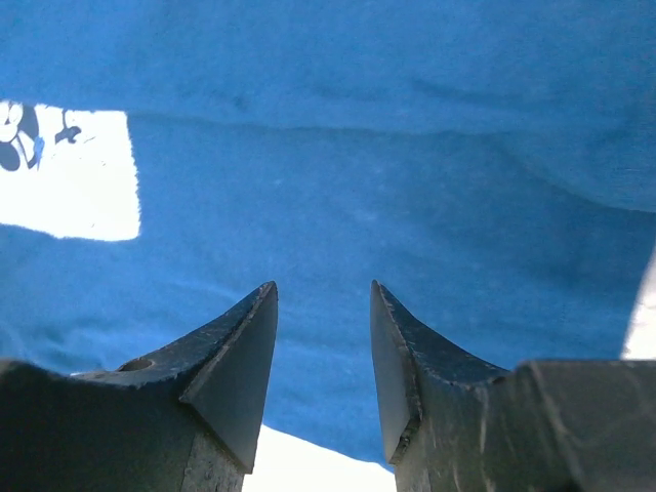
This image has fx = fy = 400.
**Can you tell if the point at (587, 264) is more than 8 inches away from the camera? Yes or no?**
No

**In this picture, how far from the camera is the point at (309, 370)? Measure in inches.**
9.5 inches

**Who is nearer to the camera, the point at (374, 148) or the point at (40, 54)?**
The point at (374, 148)

**depth of the point at (97, 359)
Measure in inches.**
12.2 inches

**Estimate the camera's range to the point at (349, 336). Measure in inches.**
8.7 inches

**Find the distance between the point at (140, 46) and the camera. Measure in inches.**
8.0 inches

**What's the spatial distance between the point at (587, 264) and the point at (349, 336)? Measure in inches.**
4.7 inches

